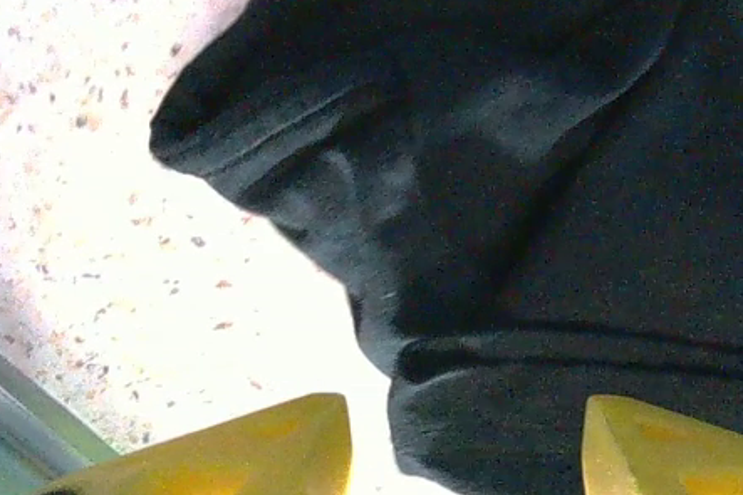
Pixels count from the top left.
- lateral delta fingertips to the black cloth at x=609, y=79
Give it in centimetres. Just the number. Count left as positive.
= -3.1
- Quick check: fingertips to the black cloth at x=609, y=79, along the approach axis, how far? Give it in centimetres. Just the number.
= 7.5
- Looking at the wrist feed, should the fingers be moved up or down to point at the black cloth at x=609, y=79?
= up
